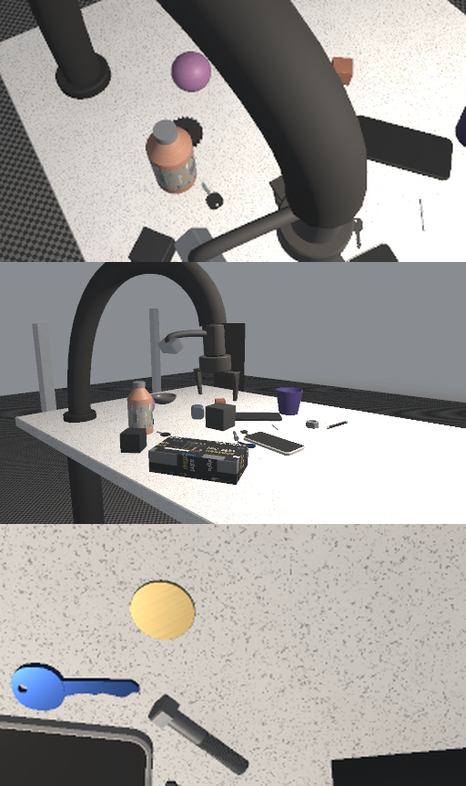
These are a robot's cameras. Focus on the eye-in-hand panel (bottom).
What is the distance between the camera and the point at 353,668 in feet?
0.855

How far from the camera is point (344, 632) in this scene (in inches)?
9.94

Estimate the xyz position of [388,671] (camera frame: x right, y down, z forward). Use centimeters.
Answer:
(6.3, 0.7, 26.1)

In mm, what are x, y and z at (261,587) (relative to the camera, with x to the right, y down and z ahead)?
(11, -25, 244)

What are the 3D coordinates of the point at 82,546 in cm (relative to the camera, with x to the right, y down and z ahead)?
(-5.4, -3.9, 23.9)

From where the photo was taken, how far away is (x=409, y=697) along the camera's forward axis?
0.876ft

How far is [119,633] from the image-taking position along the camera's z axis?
0.257 meters

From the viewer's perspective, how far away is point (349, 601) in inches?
9.68

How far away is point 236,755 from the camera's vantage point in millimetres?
278

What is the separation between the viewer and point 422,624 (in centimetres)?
25.0

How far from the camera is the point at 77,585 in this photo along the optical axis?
9.71 inches

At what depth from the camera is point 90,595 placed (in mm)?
249
